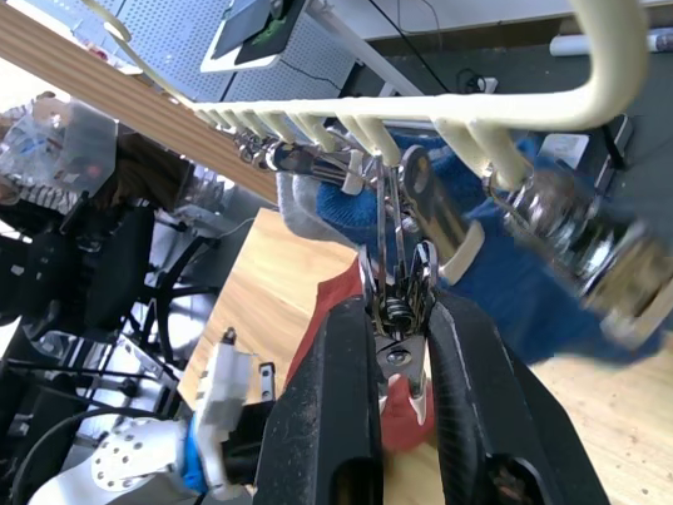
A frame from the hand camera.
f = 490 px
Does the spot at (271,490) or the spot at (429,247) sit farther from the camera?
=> The spot at (429,247)
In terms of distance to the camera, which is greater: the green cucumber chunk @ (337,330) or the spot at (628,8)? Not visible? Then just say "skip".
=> skip
